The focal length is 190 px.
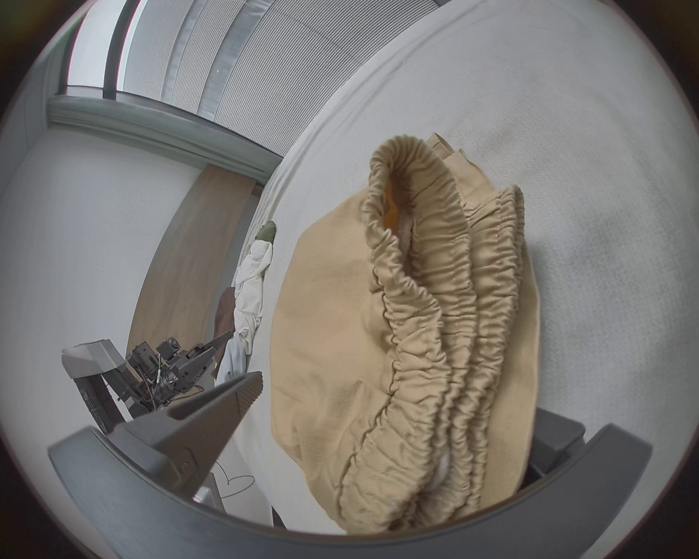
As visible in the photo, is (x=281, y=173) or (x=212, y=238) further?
(x=212, y=238)

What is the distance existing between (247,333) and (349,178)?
0.388 meters

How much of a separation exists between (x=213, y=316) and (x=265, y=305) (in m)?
0.707

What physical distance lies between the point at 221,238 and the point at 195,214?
0.232m

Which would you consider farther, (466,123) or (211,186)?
(211,186)

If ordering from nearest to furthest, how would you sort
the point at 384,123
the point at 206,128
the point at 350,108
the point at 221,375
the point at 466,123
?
the point at 466,123
the point at 384,123
the point at 350,108
the point at 221,375
the point at 206,128

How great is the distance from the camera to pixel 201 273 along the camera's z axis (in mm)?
857

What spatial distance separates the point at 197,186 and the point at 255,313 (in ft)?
3.819

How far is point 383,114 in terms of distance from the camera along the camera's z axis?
0.219 meters

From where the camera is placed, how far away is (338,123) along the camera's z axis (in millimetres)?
362

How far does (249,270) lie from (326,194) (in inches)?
11.26

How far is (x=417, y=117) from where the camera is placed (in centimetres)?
15.8

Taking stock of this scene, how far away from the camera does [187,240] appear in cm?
84.8

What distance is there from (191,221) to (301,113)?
2.991 feet

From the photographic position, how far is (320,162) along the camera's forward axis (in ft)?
1.182

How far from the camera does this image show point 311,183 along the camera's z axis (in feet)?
1.196

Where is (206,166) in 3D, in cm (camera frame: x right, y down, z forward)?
(-100.0, -80.1, 100.5)

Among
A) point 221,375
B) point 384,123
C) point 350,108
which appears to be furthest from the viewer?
point 221,375

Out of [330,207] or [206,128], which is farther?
[206,128]

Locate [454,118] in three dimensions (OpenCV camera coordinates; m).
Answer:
(0.091, -0.139, 0.117)

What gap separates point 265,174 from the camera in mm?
1169

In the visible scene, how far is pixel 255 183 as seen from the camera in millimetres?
1219

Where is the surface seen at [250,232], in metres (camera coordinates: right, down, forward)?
(-0.513, -0.253, 0.908)
